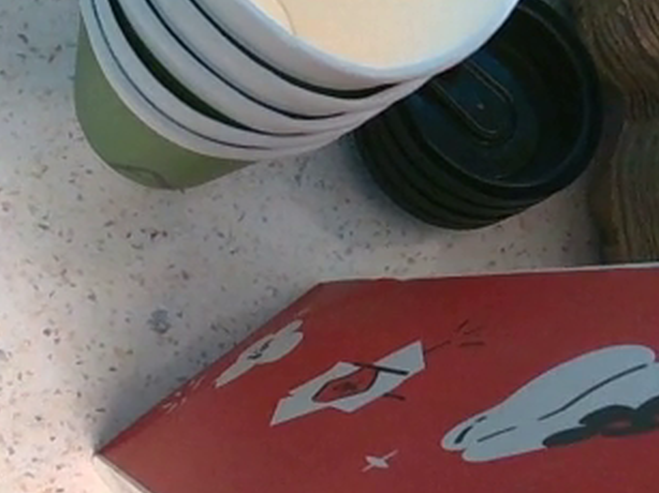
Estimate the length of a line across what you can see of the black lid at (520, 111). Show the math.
Actual size: about 8.8 cm
Edges: (419, 194), (589, 56)
Apparent size = sqrt((589 - 419)^2 + (194 - 56)^2) = 219 px
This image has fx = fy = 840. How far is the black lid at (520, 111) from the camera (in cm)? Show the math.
Distance = focal length * actual size / apparent size = 840 * 8.8 / 219 = 33.8 cm
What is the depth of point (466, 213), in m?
0.325
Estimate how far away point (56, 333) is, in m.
0.294
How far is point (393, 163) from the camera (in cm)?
31.8
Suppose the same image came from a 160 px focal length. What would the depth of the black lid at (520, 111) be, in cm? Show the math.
Distance = focal length * actual size / apparent size = 160 * 8.8 / 219 = 6.4 cm
